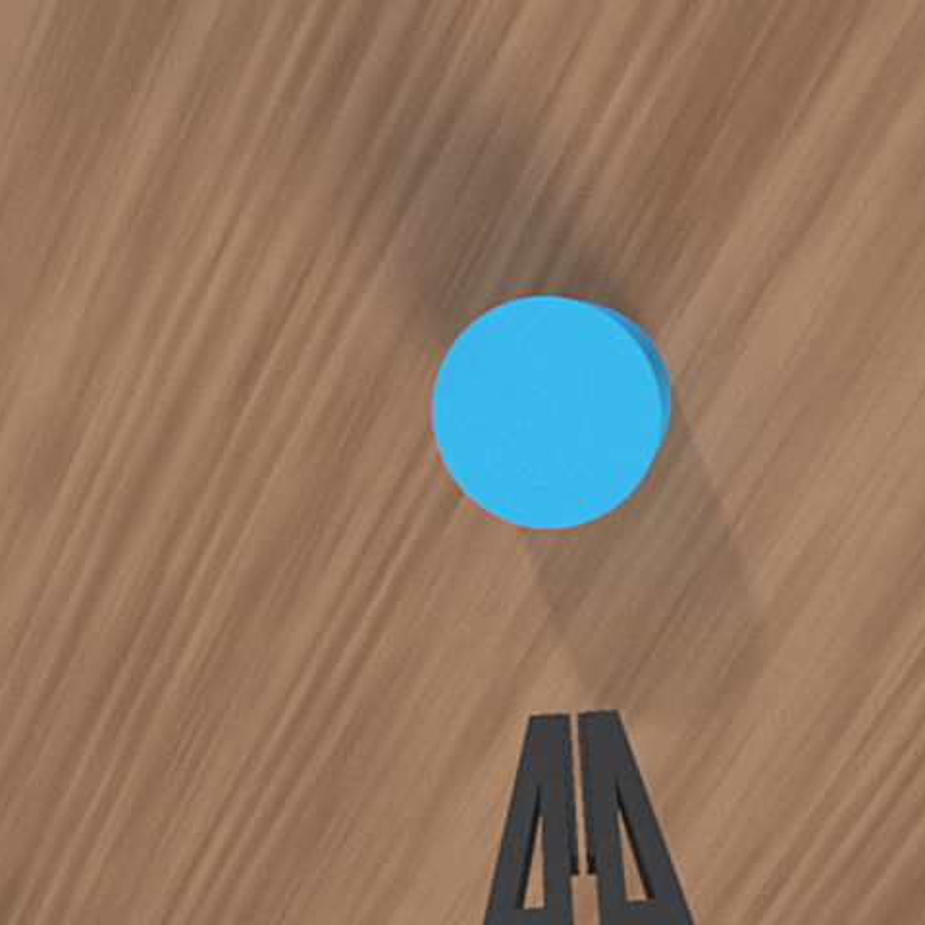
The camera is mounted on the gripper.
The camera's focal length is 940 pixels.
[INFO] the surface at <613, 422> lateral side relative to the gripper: Right
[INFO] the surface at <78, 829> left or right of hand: Left
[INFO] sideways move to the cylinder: Left by 0.001 metres
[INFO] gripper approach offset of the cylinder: 0.063 metres
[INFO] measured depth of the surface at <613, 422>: 0.172 metres
